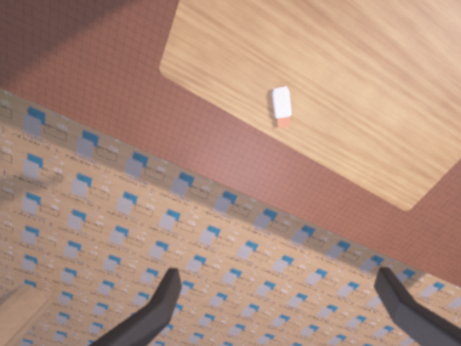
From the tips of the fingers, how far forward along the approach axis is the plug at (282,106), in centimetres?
About 28.3 cm

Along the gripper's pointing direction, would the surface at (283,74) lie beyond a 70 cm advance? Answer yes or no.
No

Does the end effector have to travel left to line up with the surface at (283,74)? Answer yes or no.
No

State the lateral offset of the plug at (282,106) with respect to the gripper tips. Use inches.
Right 1.0 in

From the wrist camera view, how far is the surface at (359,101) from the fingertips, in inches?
About 12.8 in

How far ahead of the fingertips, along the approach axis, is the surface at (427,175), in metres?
About 0.289 m

